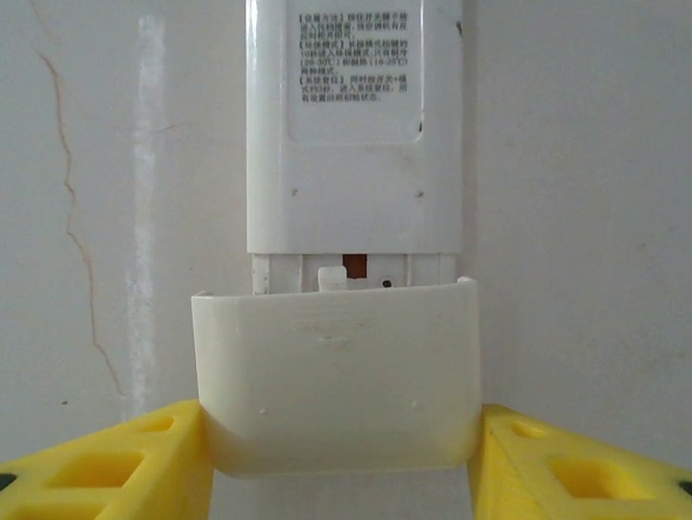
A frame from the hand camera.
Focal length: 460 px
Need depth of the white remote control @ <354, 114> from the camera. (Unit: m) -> 0.107 metres
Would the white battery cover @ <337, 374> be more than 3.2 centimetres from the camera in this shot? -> yes
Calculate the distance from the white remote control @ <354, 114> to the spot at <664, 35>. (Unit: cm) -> 9.0 centimetres
